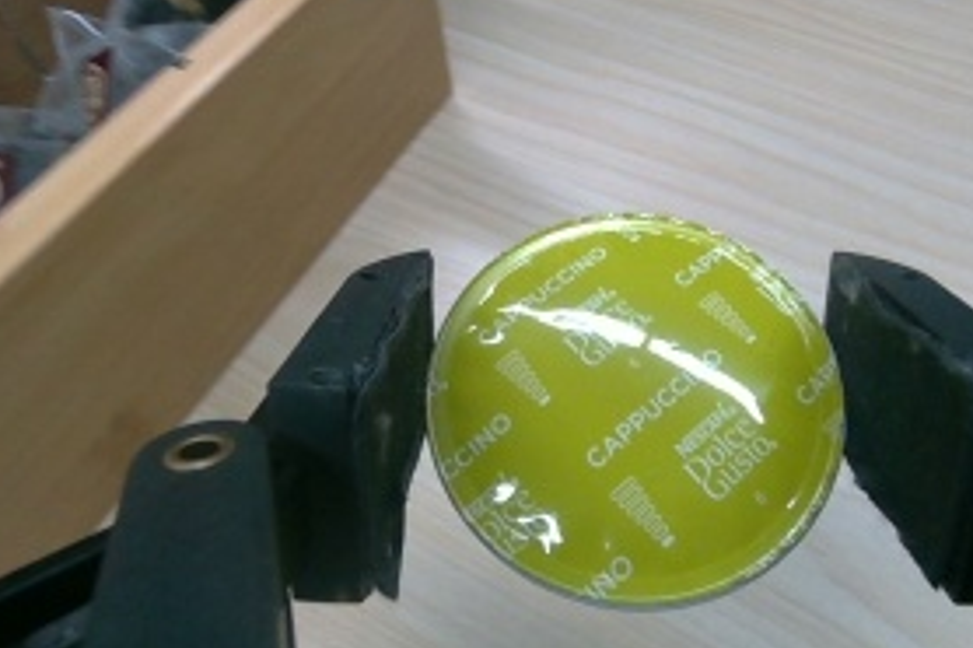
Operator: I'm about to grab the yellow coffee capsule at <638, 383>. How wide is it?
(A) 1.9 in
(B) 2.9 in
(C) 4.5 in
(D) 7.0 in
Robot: (A)
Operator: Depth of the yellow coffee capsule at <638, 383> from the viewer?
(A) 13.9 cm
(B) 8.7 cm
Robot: (B)
